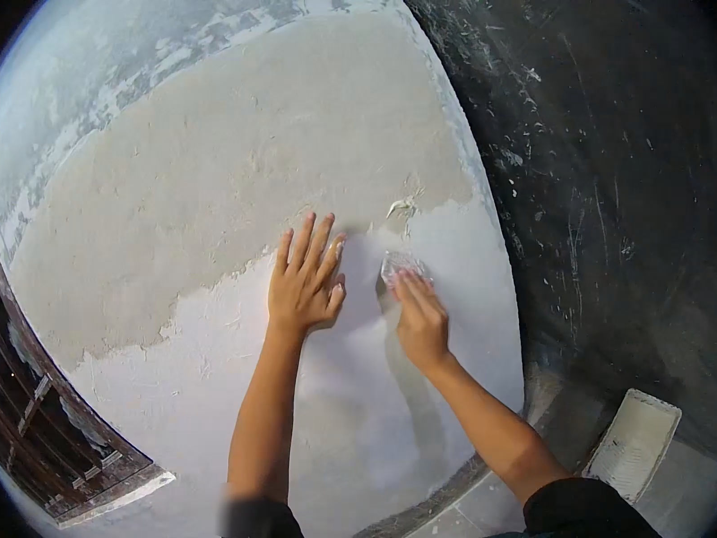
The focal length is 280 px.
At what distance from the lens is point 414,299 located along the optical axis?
14.73 inches

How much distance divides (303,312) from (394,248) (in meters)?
0.182

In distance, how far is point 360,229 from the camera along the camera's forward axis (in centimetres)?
41.6

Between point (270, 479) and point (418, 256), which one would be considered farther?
point (418, 256)

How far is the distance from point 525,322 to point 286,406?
1183 mm

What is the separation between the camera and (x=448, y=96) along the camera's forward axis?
424mm

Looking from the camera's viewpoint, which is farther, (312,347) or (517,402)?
(517,402)

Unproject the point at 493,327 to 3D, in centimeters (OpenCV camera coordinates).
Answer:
(33.0, 14.1, 60.7)

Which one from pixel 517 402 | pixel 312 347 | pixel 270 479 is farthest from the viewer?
pixel 517 402

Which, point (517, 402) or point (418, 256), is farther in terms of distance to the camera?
point (517, 402)

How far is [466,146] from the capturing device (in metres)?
0.462

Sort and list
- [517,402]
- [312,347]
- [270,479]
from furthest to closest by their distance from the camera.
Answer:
[517,402], [312,347], [270,479]

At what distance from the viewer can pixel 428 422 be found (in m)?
0.599

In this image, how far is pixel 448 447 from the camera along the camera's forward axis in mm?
678

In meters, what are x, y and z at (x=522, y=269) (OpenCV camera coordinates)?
(0.554, -0.002, 0.813)

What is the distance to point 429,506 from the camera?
30.72 inches

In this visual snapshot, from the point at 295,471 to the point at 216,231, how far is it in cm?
51.1

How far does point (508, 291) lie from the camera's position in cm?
60.0

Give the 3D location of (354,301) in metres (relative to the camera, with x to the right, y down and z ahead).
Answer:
(-0.006, 0.051, 0.437)

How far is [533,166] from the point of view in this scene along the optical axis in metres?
0.501

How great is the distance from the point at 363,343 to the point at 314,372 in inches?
3.90

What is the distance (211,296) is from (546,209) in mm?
733

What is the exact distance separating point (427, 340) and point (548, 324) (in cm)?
88.6
